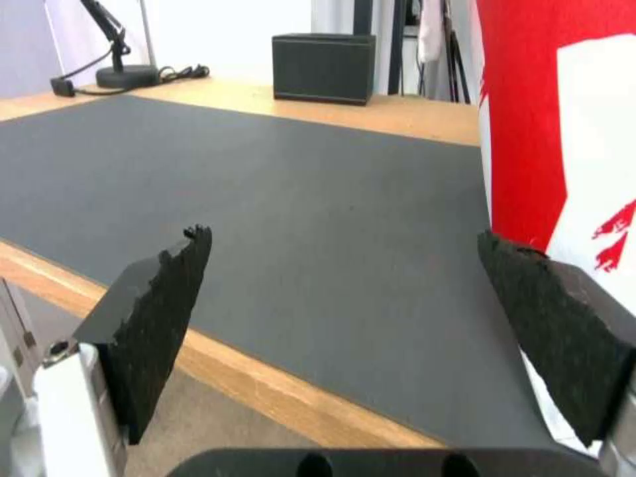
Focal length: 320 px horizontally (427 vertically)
The spot at pixel column 41, row 29 to the spot at pixel column 568, row 312, how far?
[A] 221 cm [B] 146 cm
=> B
Would the spot at pixel column 111, row 199 be more than 80 cm from the camera in this shot?
[A] Yes [B] No
=> B
Camera-to-spot at pixel column 568, row 312 range?
[A] 9 cm [B] 15 cm
=> A
